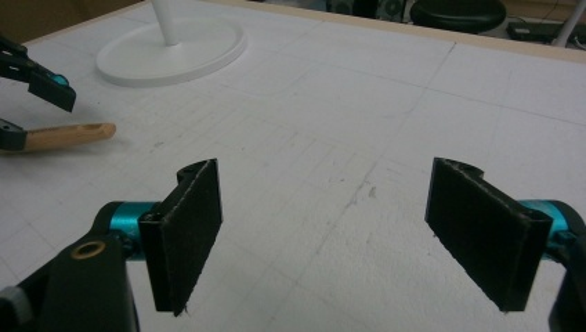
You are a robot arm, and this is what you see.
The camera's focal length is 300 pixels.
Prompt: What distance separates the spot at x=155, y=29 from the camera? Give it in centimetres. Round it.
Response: 48

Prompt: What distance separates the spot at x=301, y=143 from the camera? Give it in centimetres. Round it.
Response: 27

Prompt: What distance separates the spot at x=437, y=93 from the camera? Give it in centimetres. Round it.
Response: 31

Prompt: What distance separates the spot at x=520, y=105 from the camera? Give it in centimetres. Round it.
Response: 29

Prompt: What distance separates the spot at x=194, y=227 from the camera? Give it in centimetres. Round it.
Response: 8

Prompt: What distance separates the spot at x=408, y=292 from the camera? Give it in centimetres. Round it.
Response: 17

